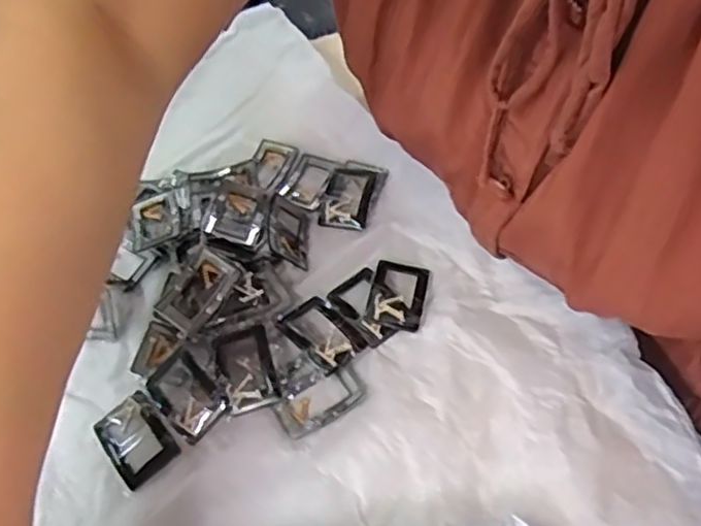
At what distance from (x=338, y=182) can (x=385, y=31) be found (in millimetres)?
123

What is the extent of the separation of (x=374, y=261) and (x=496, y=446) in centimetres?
12.0

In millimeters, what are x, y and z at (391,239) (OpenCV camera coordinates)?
(23, -13, 379)

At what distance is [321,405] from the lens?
1.060 feet

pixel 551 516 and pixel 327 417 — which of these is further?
pixel 327 417

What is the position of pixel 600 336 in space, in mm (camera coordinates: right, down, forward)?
(121, 36, 326)

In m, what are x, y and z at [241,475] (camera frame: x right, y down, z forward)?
(-0.050, 0.097, 0.305)

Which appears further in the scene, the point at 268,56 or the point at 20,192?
the point at 268,56

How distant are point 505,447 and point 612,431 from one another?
49 millimetres

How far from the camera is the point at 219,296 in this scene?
0.342 m

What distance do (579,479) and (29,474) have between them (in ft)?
0.694

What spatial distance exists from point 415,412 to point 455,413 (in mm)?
18

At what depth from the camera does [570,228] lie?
254 millimetres

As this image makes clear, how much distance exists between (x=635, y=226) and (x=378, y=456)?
0.480 ft

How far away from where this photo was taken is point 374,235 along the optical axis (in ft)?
1.242

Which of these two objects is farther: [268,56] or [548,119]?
[268,56]

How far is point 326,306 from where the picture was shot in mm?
351

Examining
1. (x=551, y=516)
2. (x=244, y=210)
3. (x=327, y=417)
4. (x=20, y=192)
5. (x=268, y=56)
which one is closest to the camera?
(x=20, y=192)

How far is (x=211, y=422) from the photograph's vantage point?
0.318m

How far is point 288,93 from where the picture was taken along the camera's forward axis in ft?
1.443

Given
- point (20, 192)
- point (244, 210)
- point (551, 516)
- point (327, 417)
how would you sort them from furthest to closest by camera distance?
1. point (244, 210)
2. point (327, 417)
3. point (551, 516)
4. point (20, 192)

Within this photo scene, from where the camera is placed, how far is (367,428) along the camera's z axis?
1.002ft

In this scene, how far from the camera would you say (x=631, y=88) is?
0.673 ft
